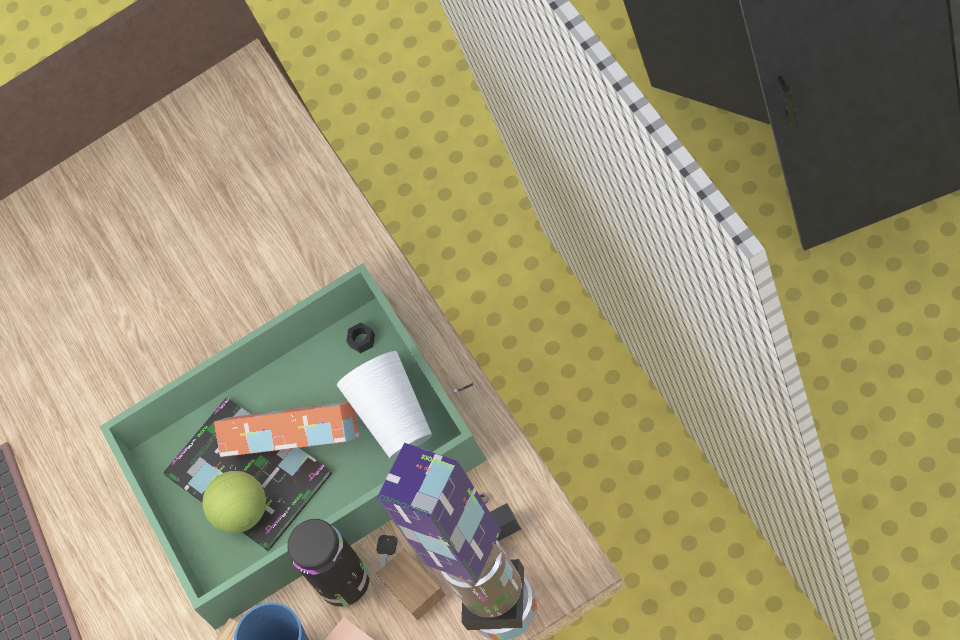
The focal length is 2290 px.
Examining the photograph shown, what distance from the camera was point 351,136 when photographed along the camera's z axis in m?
4.260

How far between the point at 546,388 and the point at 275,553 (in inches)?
46.72

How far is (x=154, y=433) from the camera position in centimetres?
300.4

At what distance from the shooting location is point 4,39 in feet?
15.006

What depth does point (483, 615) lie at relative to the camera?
2699mm

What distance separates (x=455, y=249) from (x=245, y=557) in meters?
1.297

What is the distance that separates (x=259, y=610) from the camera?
2755mm

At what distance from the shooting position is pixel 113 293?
10.269 ft

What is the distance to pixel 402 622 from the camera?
280.3cm

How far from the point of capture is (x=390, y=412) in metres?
2.813

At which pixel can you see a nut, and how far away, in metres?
[357, 332], 2.994 metres

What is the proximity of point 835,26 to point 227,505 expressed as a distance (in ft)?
3.956

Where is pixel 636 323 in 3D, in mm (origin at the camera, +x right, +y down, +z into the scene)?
(244, 5, 3570)

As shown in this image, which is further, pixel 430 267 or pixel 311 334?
pixel 430 267

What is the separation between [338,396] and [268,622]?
334mm

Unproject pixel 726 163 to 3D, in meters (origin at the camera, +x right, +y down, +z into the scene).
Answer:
(0.434, -0.275, 4.036)

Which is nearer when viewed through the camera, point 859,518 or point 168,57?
point 168,57

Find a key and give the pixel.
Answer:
(386, 547)

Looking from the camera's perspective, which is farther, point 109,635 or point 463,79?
point 463,79
